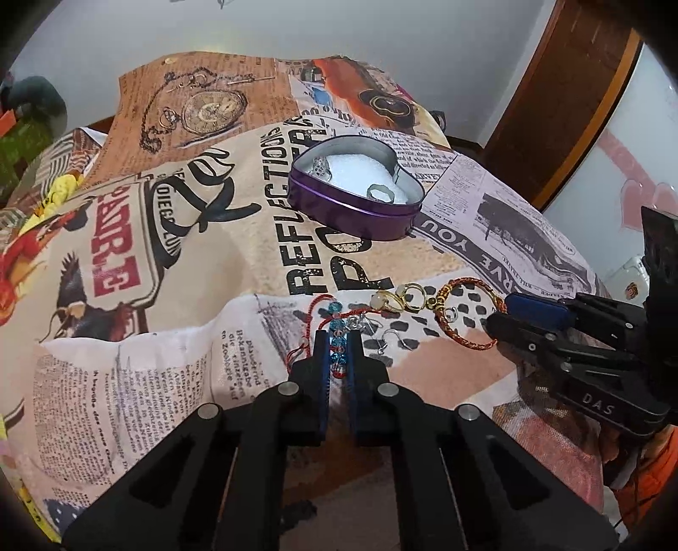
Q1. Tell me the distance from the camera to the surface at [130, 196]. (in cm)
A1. About 16.3 centimeters.

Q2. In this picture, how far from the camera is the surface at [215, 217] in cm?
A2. It's 16.3 centimeters away.

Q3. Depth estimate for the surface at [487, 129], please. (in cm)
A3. 168.4 centimeters from the camera.

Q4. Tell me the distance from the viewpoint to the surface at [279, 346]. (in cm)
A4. I'd estimate 11.5 centimeters.

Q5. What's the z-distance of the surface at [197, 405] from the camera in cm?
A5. About 9.3 centimeters.

